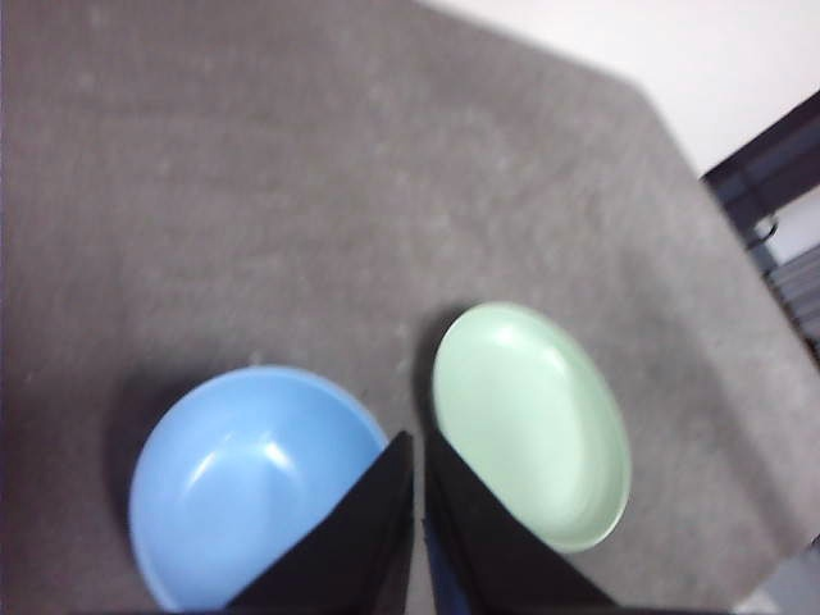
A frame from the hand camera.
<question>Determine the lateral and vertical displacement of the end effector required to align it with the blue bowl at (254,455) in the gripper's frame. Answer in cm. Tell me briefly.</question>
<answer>Shift 9.7 cm to the left and 12.7 cm down.</answer>
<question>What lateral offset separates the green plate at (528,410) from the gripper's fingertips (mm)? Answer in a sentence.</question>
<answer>The off-center distance of the green plate at (528,410) from the gripper centerline is 91 mm to the right.</answer>
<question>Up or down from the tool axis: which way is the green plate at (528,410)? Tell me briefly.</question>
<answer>Move the gripper down.</answer>
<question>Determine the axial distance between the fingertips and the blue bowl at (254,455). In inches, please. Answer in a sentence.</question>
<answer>The forward offset of the blue bowl at (254,455) from the gripper's fingertips along the approach axis is 7.1 in.</answer>
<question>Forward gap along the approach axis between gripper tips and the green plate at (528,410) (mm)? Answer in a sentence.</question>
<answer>The approach depth from the fingertips to the green plate at (528,410) is about 326 mm.</answer>
